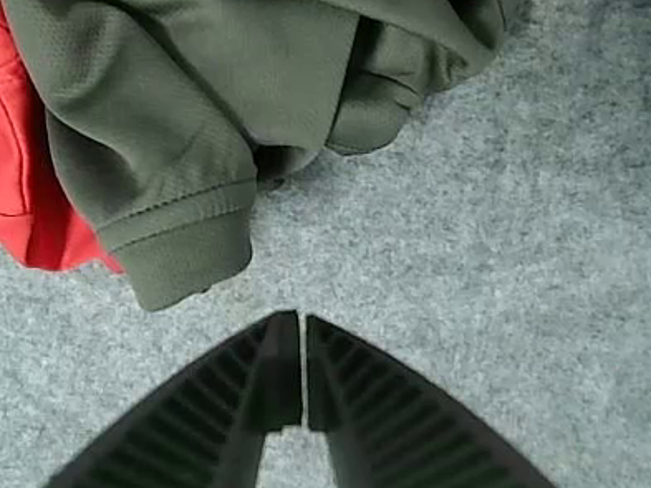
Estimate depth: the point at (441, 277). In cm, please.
Looks like 26.0 cm.
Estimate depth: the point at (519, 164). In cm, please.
Looks like 25.1 cm.
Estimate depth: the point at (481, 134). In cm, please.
Looks like 25.1 cm.
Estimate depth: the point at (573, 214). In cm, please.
Looks like 25.0 cm.
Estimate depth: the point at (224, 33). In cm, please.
Looks like 20.2 cm.
